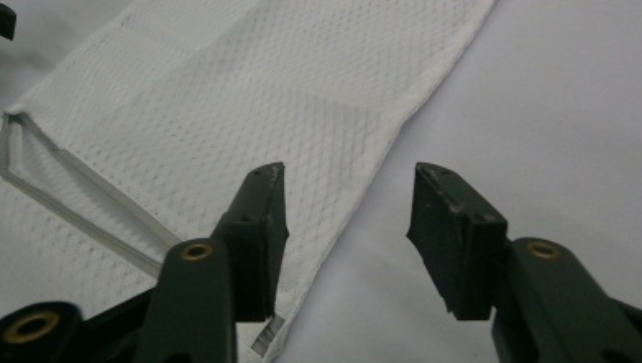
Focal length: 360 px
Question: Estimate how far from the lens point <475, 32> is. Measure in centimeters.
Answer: ~20.2 centimeters

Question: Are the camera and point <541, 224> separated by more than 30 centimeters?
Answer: nope

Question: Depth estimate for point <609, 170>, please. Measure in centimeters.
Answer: ~14.4 centimeters

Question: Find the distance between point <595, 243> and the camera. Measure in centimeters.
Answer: ~13.2 centimeters

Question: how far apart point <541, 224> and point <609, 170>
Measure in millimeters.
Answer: ~39 millimeters

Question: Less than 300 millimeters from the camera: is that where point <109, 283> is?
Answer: yep

